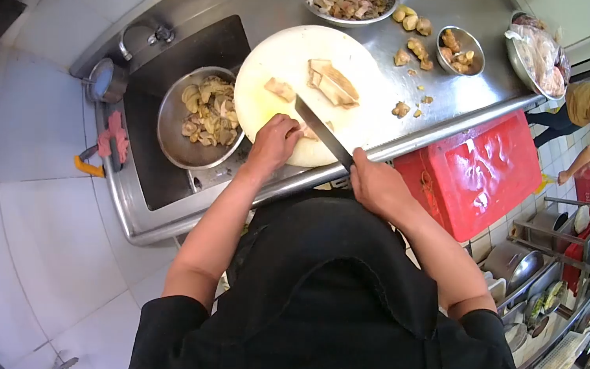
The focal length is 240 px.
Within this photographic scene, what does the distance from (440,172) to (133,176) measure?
1.148 m

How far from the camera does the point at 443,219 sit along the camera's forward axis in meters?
0.898

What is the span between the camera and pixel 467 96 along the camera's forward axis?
0.585 m

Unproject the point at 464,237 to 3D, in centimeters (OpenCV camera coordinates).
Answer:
(73.0, 24.0, 84.9)

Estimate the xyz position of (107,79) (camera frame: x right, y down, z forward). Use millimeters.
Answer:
(-641, -338, 574)

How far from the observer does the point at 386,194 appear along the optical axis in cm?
38.0

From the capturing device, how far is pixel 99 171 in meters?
0.657

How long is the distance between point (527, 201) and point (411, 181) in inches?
52.01

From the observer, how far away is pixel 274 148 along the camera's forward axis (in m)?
0.478

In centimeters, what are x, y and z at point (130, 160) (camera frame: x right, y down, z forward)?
(-57.5, -7.6, 69.9)

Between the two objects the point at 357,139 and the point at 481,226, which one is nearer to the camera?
the point at 357,139

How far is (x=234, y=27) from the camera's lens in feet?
2.382

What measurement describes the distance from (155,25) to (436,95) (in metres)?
0.908

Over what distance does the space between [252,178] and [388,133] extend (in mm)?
385

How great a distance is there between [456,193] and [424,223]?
2.173 ft

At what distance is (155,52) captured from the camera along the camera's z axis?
2.094 feet

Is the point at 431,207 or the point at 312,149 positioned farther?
the point at 431,207

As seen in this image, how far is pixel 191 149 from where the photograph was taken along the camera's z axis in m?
0.879

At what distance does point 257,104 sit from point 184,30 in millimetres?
446

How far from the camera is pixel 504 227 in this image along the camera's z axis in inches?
52.16
